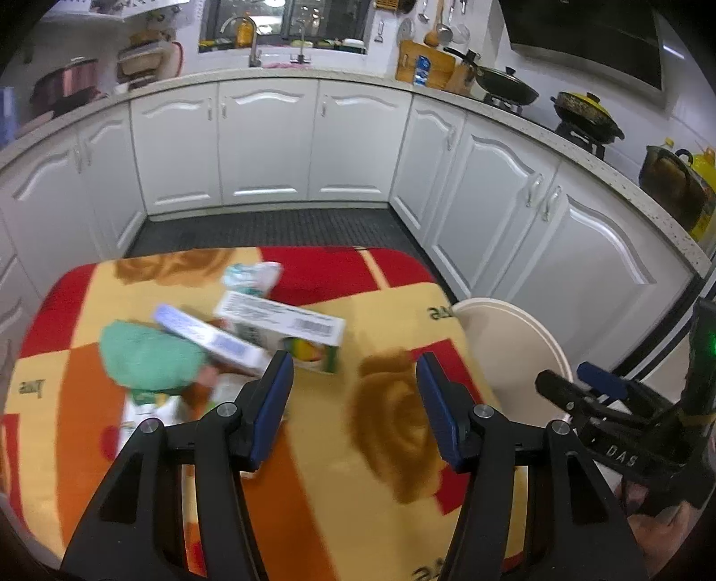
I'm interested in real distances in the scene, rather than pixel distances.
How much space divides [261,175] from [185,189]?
404 mm

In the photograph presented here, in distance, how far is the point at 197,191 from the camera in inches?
45.93

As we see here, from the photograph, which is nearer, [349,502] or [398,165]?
[349,502]

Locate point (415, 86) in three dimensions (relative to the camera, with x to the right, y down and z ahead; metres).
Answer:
(0.294, -0.981, 1.018)

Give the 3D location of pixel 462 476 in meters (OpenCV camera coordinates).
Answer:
(0.089, 0.151, 0.176)

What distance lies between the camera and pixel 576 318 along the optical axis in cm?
51.9

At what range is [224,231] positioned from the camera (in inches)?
47.27

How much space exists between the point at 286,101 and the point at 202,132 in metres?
0.412

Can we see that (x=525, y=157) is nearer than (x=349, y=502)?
No

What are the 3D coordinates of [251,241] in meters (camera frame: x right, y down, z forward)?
(-0.465, -0.233, 1.176)

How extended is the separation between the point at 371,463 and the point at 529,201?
0.758m

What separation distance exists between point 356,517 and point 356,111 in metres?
1.395

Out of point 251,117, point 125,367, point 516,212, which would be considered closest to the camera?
point 125,367

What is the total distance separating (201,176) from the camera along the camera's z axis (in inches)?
44.13

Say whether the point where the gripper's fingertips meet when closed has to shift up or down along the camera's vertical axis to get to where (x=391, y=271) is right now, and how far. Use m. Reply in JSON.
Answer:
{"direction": "up", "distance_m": 0.062}

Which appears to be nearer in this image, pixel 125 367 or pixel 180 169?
pixel 125 367

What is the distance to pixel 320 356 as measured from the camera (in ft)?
0.696

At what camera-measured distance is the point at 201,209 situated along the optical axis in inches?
48.87

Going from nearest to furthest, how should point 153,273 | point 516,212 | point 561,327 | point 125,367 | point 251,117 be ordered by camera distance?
point 125,367, point 153,273, point 561,327, point 516,212, point 251,117

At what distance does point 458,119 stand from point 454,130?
1.98 inches

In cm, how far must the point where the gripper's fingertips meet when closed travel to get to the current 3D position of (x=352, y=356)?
12.2

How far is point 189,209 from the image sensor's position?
1211mm

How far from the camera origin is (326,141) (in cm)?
118.4

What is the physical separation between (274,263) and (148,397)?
194mm

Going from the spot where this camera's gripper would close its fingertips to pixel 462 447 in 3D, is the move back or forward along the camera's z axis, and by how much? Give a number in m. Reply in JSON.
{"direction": "back", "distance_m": 0.066}

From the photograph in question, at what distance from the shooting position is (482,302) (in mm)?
435

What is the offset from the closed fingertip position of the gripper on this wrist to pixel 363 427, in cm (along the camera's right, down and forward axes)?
(0.8, 7.4, 7.2)
